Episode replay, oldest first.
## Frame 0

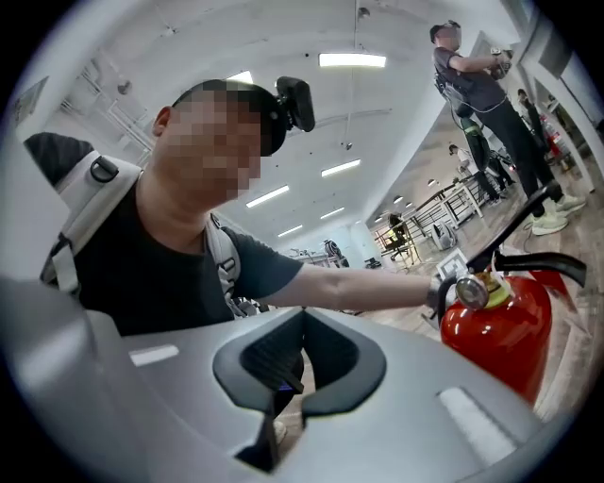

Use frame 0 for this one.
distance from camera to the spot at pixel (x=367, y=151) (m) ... 4.06
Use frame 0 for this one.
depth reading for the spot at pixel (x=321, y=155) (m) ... 3.91
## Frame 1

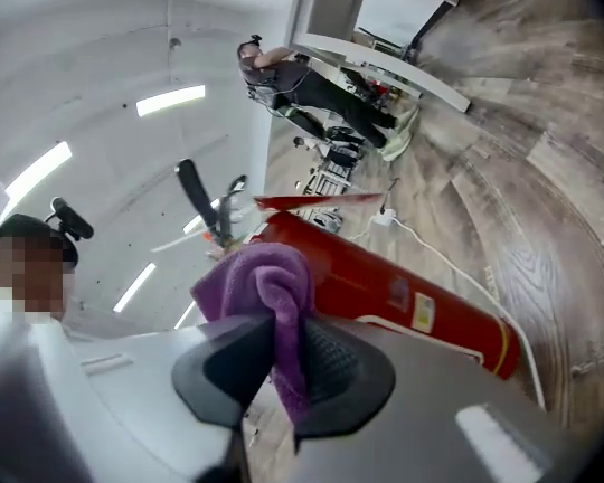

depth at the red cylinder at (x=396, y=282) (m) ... 0.15
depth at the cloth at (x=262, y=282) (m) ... 0.10
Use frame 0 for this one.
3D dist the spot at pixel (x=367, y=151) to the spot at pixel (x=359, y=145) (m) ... 0.45
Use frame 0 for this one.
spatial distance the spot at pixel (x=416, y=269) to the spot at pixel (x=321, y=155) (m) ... 3.83
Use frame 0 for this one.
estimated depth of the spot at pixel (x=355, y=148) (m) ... 3.88
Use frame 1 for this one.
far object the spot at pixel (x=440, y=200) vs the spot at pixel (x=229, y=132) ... spot at pixel (x=229, y=132)
